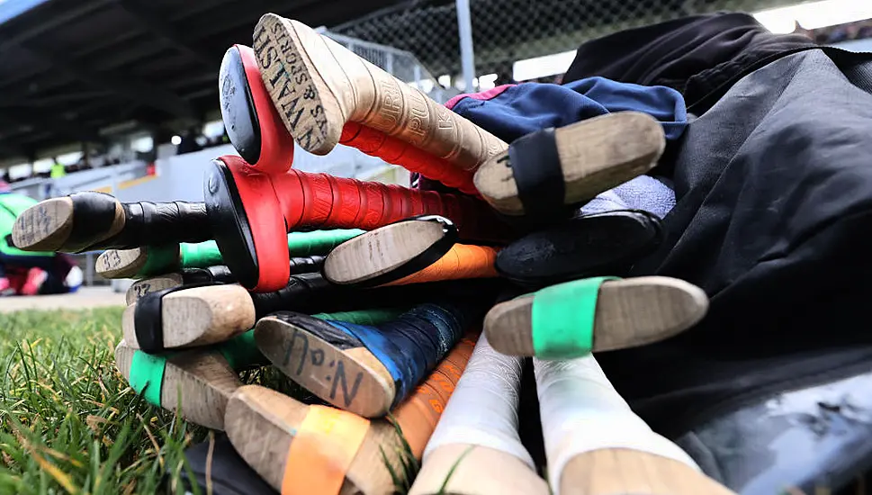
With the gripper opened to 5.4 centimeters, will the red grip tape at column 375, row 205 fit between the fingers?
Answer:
Yes
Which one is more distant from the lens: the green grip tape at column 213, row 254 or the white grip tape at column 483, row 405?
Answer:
The green grip tape
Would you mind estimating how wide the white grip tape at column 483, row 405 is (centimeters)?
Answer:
3.3 centimeters
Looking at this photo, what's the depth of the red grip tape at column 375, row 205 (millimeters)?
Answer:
408 millimeters
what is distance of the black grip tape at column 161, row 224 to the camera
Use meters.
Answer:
0.380 meters
